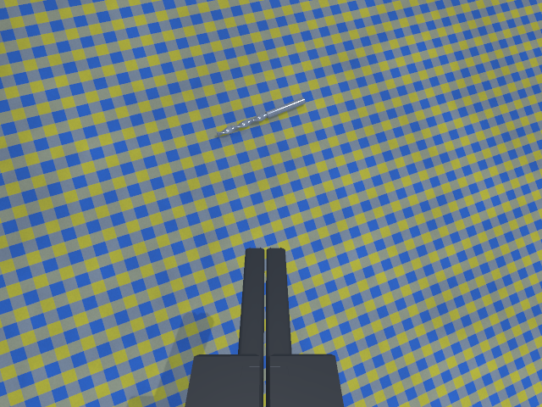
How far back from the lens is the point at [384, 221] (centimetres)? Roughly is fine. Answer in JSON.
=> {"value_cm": 22}
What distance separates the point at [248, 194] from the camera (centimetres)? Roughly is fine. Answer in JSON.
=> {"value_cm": 20}
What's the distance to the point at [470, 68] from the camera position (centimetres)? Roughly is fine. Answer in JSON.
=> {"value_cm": 24}
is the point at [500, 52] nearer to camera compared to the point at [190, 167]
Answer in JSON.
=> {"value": false}
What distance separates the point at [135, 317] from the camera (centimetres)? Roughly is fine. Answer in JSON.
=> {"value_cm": 18}
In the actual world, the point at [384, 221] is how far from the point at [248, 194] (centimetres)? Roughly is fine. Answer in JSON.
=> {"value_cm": 10}
